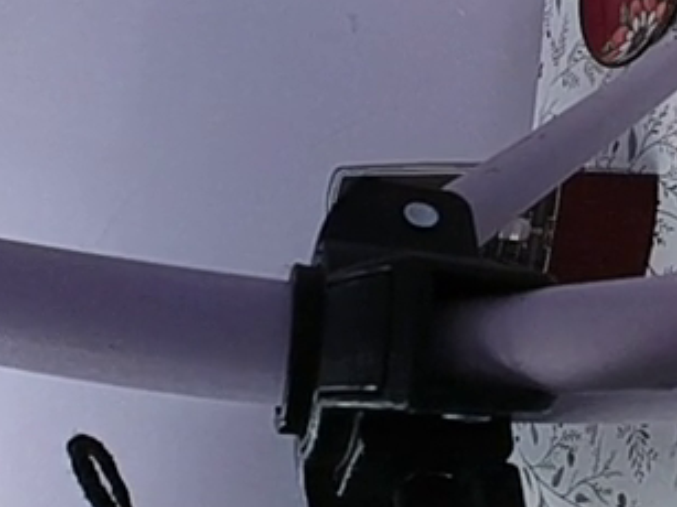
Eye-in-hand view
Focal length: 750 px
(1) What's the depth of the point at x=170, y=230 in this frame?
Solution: The point at x=170, y=230 sits about 0.707 m away.
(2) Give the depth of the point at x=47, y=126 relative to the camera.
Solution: I'd estimate 0.685 m.
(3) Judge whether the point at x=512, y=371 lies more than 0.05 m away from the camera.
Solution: yep
